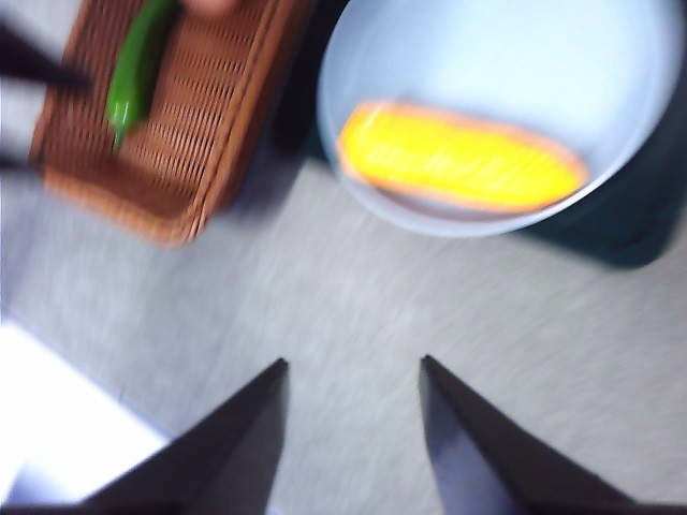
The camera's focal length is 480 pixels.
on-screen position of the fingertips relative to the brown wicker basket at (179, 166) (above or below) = below
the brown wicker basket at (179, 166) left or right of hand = left
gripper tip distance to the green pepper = 0.357 m
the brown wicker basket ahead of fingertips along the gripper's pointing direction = 0.284 m
